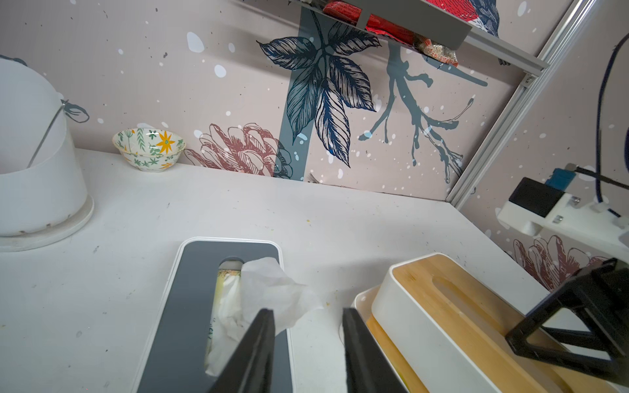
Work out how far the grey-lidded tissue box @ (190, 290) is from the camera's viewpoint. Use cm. 22.5 centimeters
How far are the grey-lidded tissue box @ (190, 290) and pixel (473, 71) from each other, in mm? 810 millimeters
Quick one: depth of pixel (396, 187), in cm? 75.7 centimeters
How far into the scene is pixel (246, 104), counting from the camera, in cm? 52.2 centimeters
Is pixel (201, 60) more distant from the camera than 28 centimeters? yes
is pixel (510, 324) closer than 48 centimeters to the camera yes
